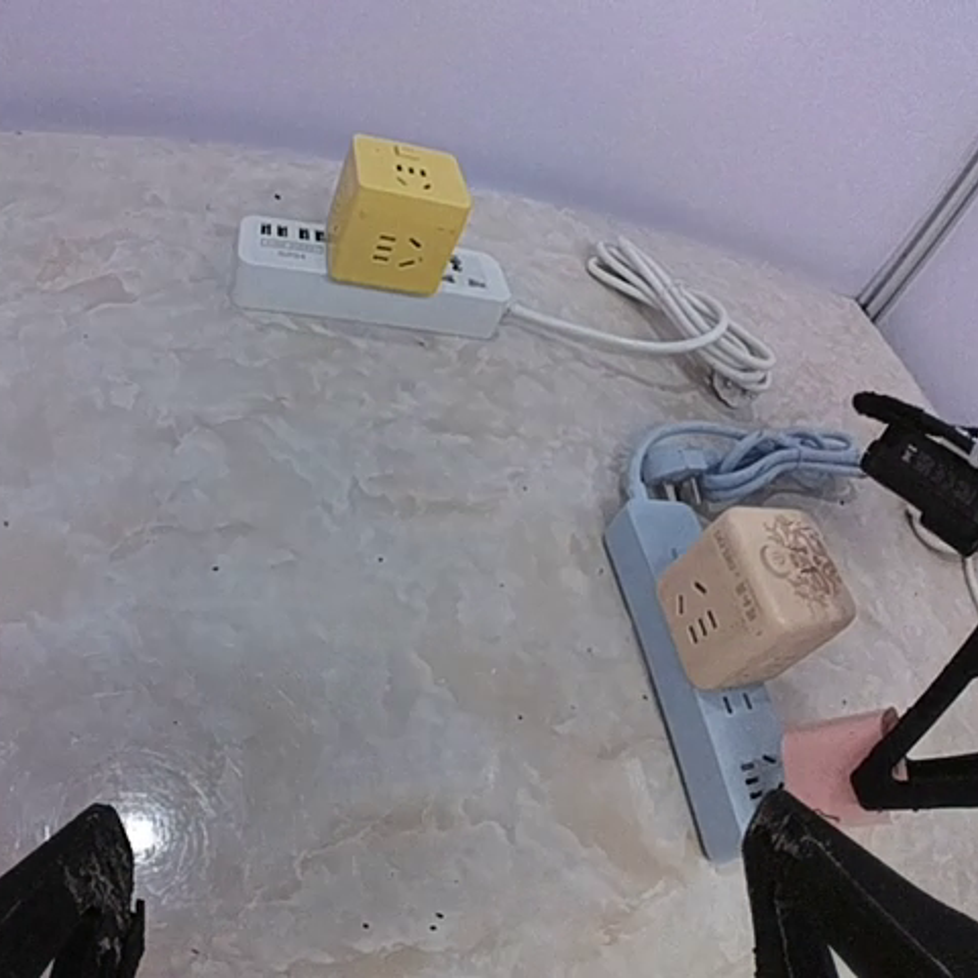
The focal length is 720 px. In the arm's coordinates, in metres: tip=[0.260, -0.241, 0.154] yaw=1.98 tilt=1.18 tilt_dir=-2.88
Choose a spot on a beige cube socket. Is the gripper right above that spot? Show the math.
Beige cube socket: pixel (754, 600)
Spot straight below the gripper: (286, 926)
Gap right in the picture ≈ 0.148 m
Gap up in the picture ≈ 0.103 m
Picture right, in the arm's axes = (cos(yaw), sin(yaw)) = (cos(1.98), sin(1.98)) = (-0.398, 0.917)
Picture up, in the arm's axes = (-sin(yaw), cos(yaw)) = (-0.917, -0.398)
Move = gap right × picture right + gap up × picture up = 0.148 × (-0.398, 0.917) + 0.103 × (-0.917, -0.398) = (-0.153, 0.095) m
Target = tip + move = (0.260, -0.241) + (-0.153, 0.095) = (0.107, -0.146) m
Length of the move = √((-0.153)² + 0.095²) = 0.180 m
Lined up (within 0.02 m)? 0.180 ≥ 0.02, so no
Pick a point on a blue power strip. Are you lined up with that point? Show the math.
Blue power strip: pixel (726, 734)
Spot straight below the gripper: (286, 926)
Gap right in the picture ≈ 0.170 m
Gap up in the picture ≈ 0.072 m
Picture right, in the arm's axes = (cos(yaw), sin(yaw)) = (cos(1.98), sin(1.98)) = (-0.398, 0.917)
Picture up, in the arm's axes = (-sin(yaw), cos(yaw)) = (-0.917, -0.398)
Move = gap right × picture right + gap up × picture up = 0.170 × (-0.398, 0.917) + 0.072 × (-0.917, -0.398) = (-0.134, 0.127) m
Target = tip + move = (0.260, -0.241) + (-0.134, 0.127) = (0.126, -0.114) m
Length of the move = √((-0.134)² + 0.127²) = 0.185 m
Lined up (within 0.02 m)? 0.185 ≥ 0.02, so no
